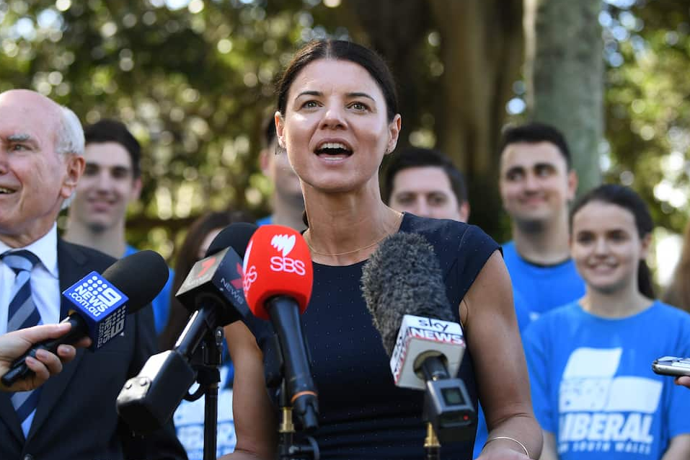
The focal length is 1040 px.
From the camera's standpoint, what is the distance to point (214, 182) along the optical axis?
15619 millimetres

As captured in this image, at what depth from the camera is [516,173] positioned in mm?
6264

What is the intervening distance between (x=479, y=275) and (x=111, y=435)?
171cm

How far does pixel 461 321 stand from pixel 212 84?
980 cm

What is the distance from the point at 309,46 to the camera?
3.54 m

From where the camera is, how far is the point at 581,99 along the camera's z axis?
8.91 m

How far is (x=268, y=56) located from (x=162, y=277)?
1175 centimetres

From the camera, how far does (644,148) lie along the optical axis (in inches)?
616

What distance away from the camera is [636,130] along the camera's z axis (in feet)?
53.8

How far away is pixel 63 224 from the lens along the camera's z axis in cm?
1210

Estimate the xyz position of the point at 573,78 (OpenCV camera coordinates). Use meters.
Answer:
(1.95, -1.29, 8.90)

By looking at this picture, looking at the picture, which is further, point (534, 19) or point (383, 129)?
point (534, 19)

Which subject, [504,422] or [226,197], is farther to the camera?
[226,197]

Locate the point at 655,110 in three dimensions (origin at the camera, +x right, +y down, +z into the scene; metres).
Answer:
(5.14, -1.97, 17.27)

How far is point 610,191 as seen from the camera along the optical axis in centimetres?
562

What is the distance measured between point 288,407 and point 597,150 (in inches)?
279

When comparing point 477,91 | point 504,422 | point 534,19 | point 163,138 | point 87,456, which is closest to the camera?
point 504,422

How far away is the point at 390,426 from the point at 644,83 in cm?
1576

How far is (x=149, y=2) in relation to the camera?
12.7m

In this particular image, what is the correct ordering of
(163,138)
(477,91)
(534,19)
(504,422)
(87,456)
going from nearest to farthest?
(504,422) → (87,456) → (534,19) → (477,91) → (163,138)

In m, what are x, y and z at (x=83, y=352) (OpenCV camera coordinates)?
(-1.02, 0.48, 4.04)

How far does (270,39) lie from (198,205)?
9.39 ft

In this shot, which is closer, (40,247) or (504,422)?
(504,422)
